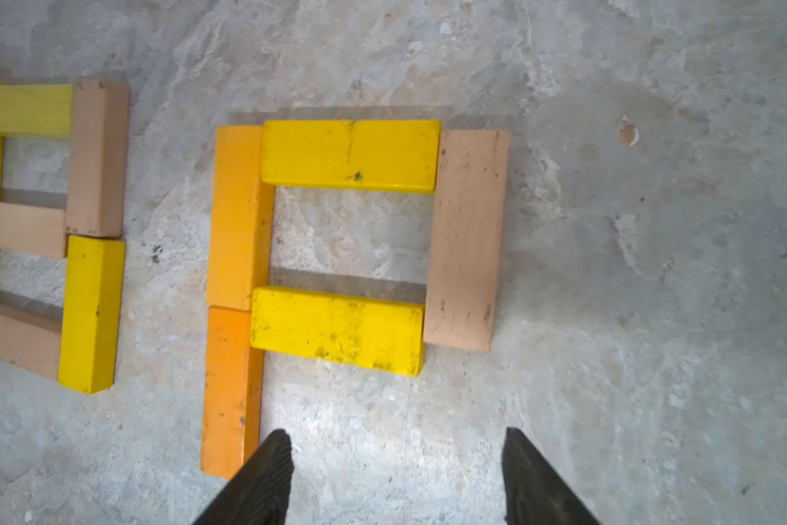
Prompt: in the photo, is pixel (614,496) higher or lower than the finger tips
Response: Lower

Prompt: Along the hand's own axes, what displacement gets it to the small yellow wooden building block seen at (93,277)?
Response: Left 0.188 m, down 0.023 m and forward 0.121 m

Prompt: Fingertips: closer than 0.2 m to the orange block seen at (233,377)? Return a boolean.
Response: True

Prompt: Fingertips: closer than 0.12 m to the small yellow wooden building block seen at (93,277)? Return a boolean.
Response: False

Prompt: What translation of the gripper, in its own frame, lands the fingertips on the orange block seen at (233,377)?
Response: Left 0.087 m, down 0.055 m and forward 0.076 m

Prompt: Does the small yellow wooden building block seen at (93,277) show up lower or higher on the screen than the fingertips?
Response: Higher

